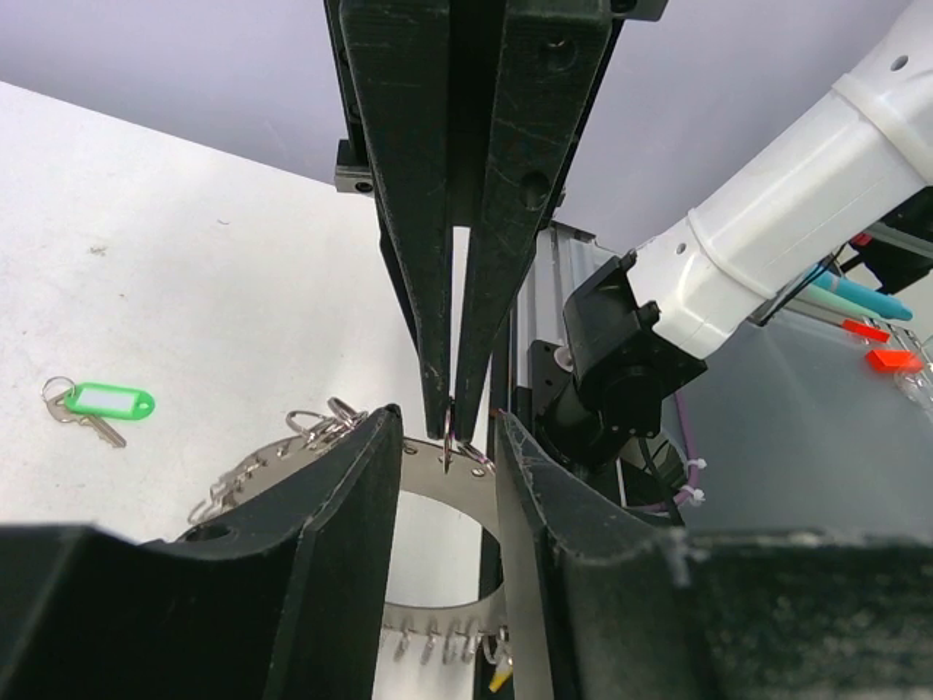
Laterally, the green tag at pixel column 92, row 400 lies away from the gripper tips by 22.3 centimetres to the left.
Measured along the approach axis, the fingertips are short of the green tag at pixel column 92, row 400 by 11.4 centimetres.
